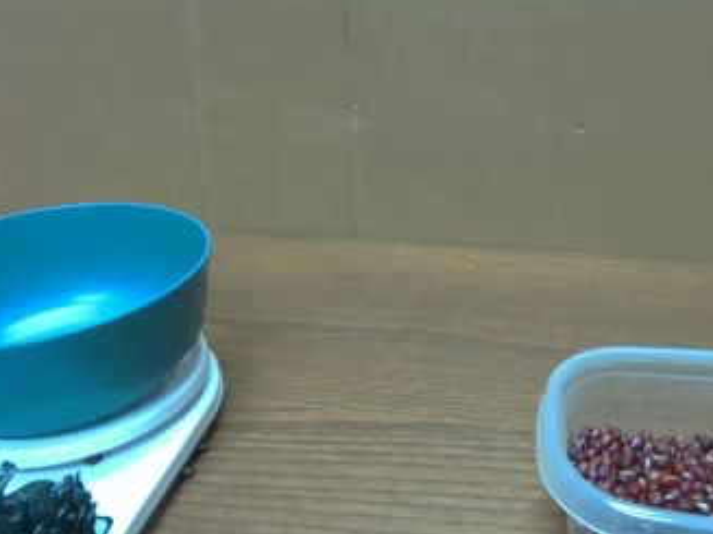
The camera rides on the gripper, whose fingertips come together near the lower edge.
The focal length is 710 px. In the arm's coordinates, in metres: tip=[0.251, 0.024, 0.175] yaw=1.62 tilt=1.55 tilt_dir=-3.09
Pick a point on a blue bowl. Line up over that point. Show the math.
Blue bowl: pixel (25, 321)
Where the gripper would land: below the picture
Offset right in the picture ≈ -0.247 m
Offset up in the picture ≈ 0.291 m
Picture right, in the arm's axes = (cos(yaw), sin(yaw)) = (cos(1.62), sin(1.62)) = (-0.049, 0.999)
Picture up, in the arm's axes = (-sin(yaw), cos(yaw)) = (-0.999, -0.049)
Move = offset right · picture right + offset up · picture up = -0.247 · (-0.049, 0.999) + 0.291 · (-0.999, -0.049) = (-0.279, -0.261) m
Goal = tip + move = (0.251, 0.024) + (-0.279, -0.261) = (-0.028, -0.237) m
Distance to move = √((-0.279)² + (-0.261)²) = 0.382 m
Lined up already (within 0.02 m)? 0.382 ≥ 0.02, so no
